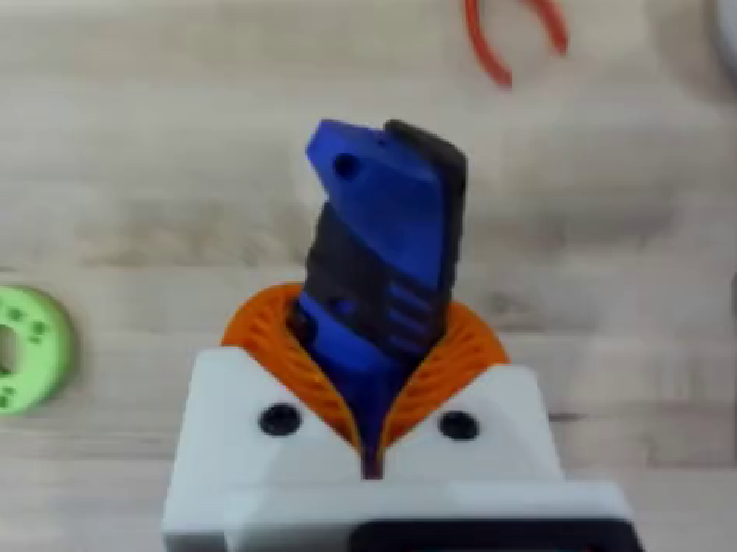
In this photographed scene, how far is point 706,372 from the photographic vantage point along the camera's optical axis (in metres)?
0.401

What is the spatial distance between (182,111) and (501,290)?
0.259 m

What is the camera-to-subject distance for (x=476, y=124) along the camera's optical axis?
400mm

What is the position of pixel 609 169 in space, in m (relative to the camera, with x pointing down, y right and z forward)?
(-0.074, 0.167, 0.399)

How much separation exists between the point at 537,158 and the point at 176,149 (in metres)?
0.255

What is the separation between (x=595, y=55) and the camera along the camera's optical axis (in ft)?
1.297

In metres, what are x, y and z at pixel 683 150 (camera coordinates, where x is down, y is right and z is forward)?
(-0.086, 0.216, 0.398)

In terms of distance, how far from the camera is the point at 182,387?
409 mm

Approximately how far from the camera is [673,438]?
402 millimetres

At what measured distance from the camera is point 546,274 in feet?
1.321

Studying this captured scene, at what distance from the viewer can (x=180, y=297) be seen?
16.10 inches

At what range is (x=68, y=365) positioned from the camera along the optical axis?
40.5 cm

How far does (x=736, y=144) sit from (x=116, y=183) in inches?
17.09

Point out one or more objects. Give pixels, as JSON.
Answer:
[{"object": "blue screwdriver", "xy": [381, 233]}]

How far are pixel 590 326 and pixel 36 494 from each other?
415 mm
